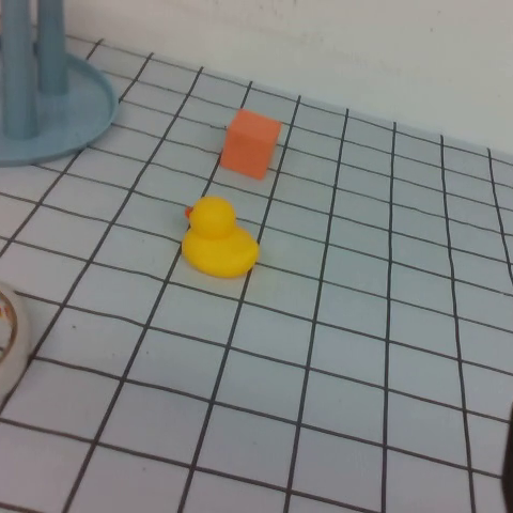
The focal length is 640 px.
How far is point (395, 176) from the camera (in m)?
0.559
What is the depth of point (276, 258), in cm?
44.1
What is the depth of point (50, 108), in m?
0.497
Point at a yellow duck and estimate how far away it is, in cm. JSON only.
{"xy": [217, 241], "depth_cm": 40.4}
